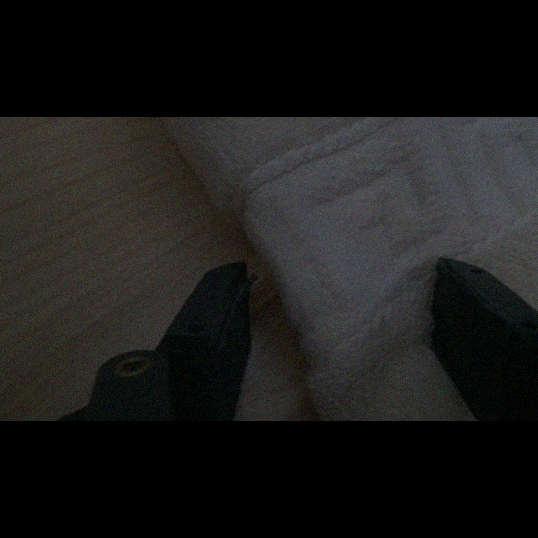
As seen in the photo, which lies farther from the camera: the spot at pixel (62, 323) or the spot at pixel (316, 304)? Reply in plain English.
Probably the spot at pixel (62, 323).

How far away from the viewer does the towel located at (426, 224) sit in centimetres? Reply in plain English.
Estimated at 9.8 cm.

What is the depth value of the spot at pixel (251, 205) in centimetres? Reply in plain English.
About 9.0 cm from the camera.

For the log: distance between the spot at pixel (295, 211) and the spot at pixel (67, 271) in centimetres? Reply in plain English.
~6.6 cm

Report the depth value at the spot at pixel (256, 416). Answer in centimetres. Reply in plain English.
Maybe 10.2 cm.

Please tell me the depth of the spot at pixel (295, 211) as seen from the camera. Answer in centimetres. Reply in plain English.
9.0 cm.

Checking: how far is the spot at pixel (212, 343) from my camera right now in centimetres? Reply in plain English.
Roughly 6.9 cm.

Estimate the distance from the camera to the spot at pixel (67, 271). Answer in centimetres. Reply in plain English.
I'd estimate 11.3 cm.

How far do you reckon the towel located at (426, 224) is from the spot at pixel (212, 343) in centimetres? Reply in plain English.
Roughly 6.1 cm in a straight line.

